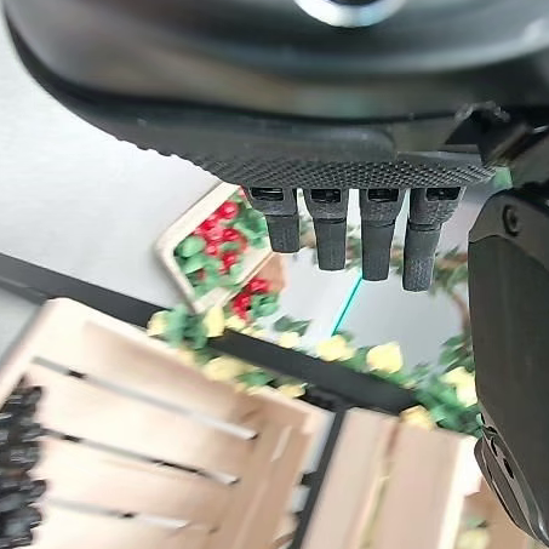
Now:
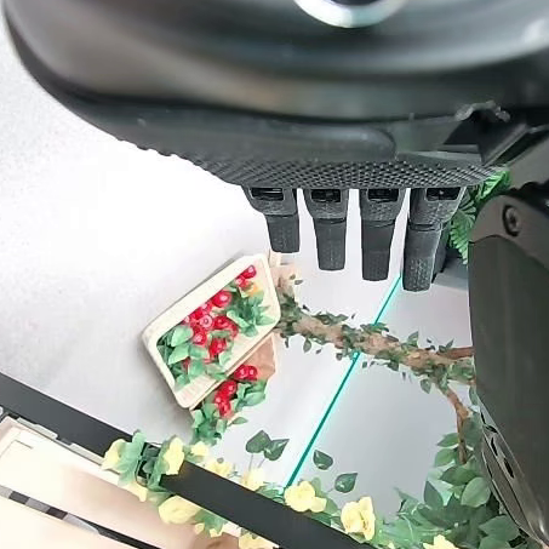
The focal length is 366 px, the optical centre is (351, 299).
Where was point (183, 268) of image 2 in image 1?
[186, 177]
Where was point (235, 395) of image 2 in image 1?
[251, 306]
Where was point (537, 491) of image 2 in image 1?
on the gripper
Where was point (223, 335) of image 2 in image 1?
[233, 247]
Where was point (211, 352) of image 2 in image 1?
[224, 263]
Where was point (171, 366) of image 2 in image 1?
[188, 276]
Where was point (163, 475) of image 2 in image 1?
[206, 337]
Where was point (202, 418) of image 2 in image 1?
hidden
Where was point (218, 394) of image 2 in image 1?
[235, 304]
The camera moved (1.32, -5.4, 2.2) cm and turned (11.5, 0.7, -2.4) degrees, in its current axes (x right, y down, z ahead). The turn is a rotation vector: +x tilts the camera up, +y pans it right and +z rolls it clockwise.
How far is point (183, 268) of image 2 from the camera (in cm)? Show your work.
In image 1: (186, 177)
Lens distortion: small
Corrected for the turn = (186, 177) rotated by (-11.5, -0.7, 2.4) degrees = (192, 248)
Parallax in y = 248 - 268 = -20 px
Pixels from centre = 248 - 299 = -51 px
Depth = (focal length * move down - pixels from centre * move ahead) / parallax = (366 * (-5.4) - (-51) * 2.2) / (-20) = (-1976.4 - (-112.2)) / (-20) = -1864.2 / (-20) = 93.2 cm
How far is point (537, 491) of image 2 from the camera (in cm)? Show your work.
In image 1: it moves with the camera, so can't triangulate
Depth by eye ≈ 8.8 cm
